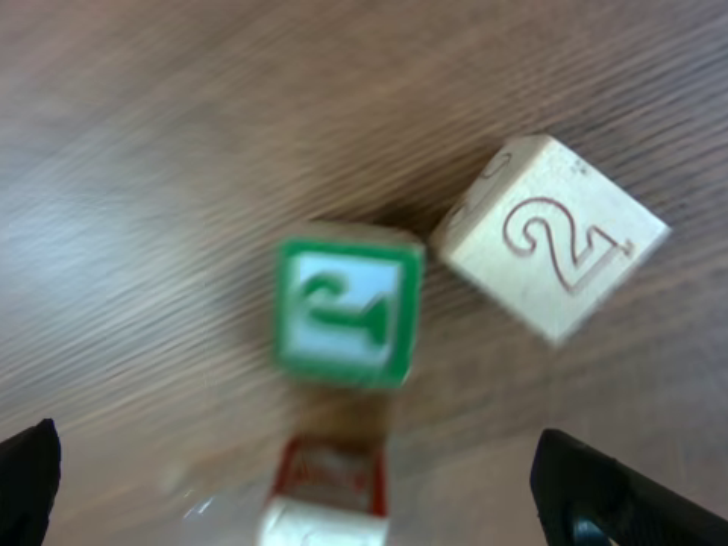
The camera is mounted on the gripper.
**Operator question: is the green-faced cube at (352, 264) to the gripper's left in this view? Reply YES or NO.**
NO.

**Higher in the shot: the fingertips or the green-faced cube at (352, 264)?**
The green-faced cube at (352, 264).

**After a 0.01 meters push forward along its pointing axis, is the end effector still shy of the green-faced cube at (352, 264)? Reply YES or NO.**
YES.

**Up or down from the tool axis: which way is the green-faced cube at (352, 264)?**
Up.

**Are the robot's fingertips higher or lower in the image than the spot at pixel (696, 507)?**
Higher.

